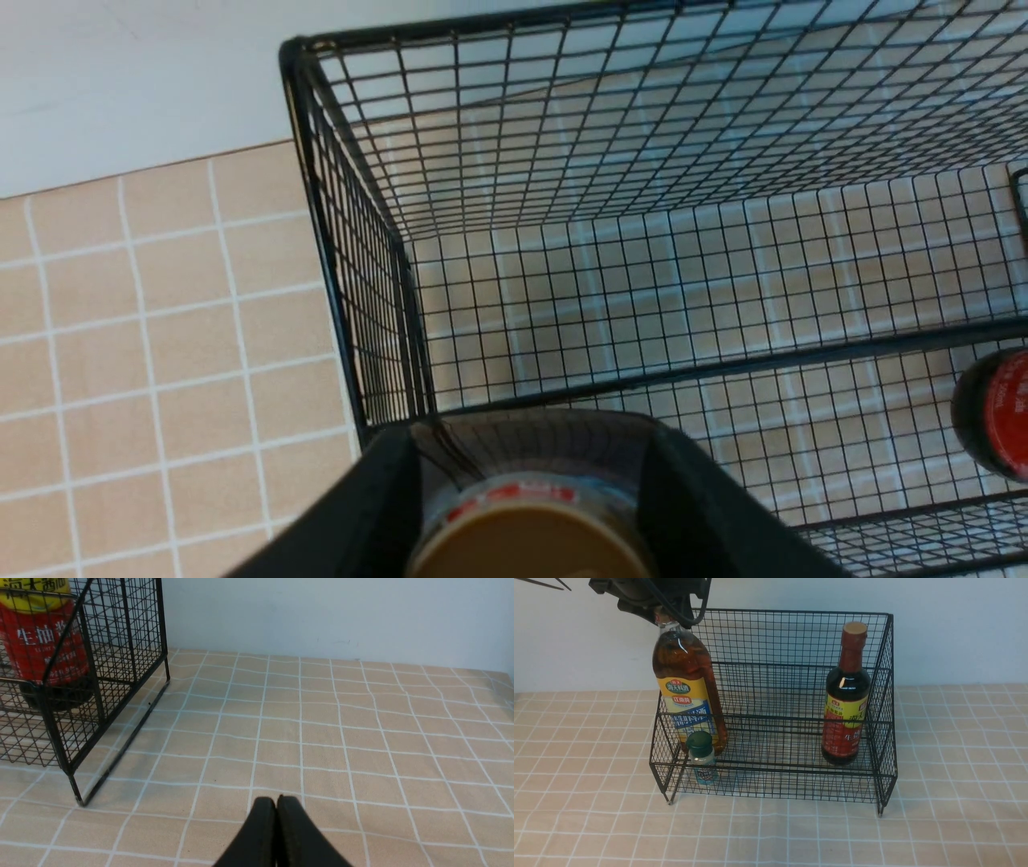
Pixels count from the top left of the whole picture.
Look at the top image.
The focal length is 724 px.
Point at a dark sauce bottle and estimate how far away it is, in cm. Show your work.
Position in the image: (996, 413)
Endpoints: (988, 354), (988, 470)
Size in the image = 470 - 354 = 116 px
Real size ≈ 5.5 cm
Depth = focal length * real size / size in the image = 724 * 5.5 / 116 = 34.3 cm
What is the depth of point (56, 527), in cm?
38.0
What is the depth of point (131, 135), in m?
0.366
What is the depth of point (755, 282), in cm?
41.2
